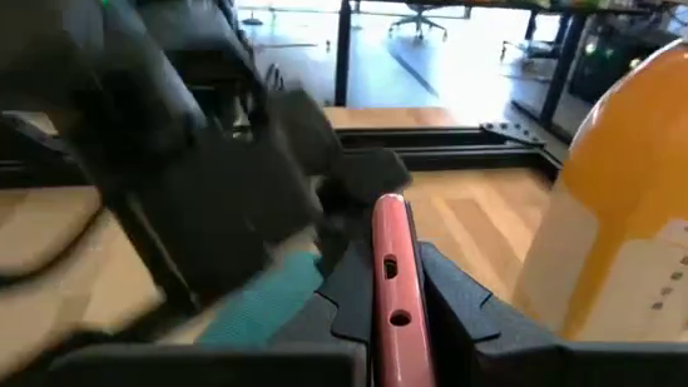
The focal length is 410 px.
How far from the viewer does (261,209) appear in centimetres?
13.4

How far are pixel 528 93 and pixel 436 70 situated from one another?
2.451ft

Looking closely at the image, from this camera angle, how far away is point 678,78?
15.7 centimetres

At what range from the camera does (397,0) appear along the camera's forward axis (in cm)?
177.2

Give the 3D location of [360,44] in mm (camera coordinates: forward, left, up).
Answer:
(3879, -160, 1424)

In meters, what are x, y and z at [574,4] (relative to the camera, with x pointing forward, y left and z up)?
(1.934, -1.133, 0.929)

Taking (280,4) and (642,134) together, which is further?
(280,4)

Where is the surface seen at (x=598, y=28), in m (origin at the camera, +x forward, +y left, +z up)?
(2.923, -1.895, 1.231)

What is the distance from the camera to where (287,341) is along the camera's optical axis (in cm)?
5.9

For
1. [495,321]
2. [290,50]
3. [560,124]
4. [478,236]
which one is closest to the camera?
[495,321]

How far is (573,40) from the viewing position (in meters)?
2.42

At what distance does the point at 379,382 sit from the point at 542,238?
19.5 centimetres

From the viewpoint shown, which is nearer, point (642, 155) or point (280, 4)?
point (642, 155)

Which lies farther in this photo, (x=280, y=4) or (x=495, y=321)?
(x=280, y=4)

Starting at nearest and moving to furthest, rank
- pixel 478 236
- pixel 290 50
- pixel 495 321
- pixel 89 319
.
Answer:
pixel 495 321 → pixel 89 319 → pixel 478 236 → pixel 290 50

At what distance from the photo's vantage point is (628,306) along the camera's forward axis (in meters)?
0.19

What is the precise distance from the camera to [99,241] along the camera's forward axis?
1.065 feet

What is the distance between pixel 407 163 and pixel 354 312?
38.0 centimetres

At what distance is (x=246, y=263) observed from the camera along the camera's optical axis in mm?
138

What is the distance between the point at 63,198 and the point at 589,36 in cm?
357.6

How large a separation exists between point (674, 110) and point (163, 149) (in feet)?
0.63

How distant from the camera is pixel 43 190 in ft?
1.23

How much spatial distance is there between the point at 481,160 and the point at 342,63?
1906 mm
